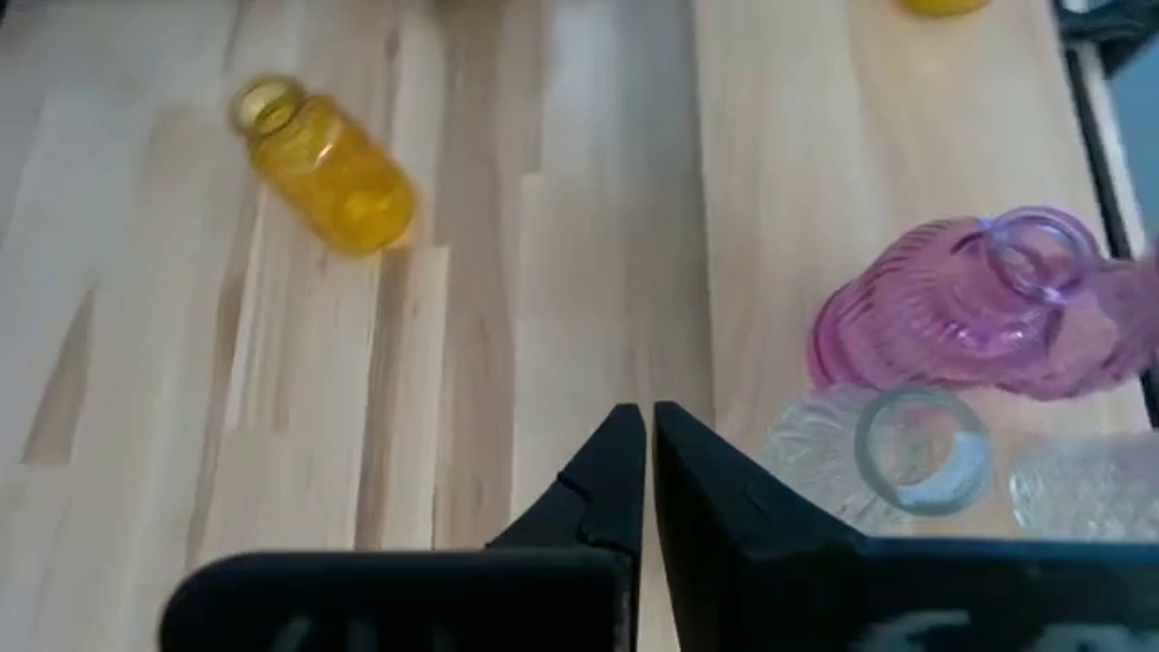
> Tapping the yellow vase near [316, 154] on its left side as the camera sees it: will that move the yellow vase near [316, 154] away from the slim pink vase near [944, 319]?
No.
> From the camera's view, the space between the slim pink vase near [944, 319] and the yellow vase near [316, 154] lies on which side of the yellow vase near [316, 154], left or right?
Right.
